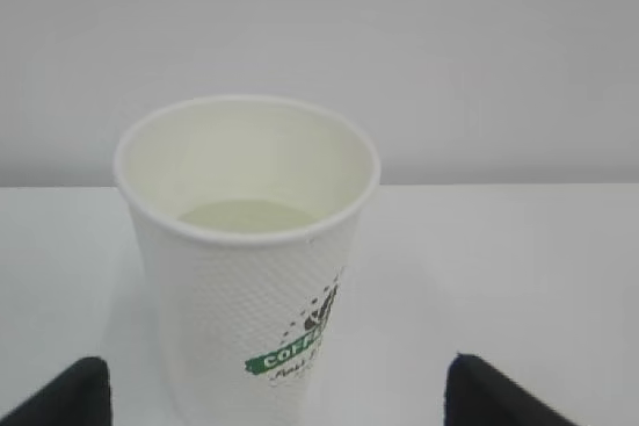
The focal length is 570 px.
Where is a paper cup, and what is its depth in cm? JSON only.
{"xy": [246, 290], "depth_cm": 15.8}
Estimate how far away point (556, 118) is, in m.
0.394
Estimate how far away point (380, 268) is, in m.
0.312
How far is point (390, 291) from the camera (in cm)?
29.7
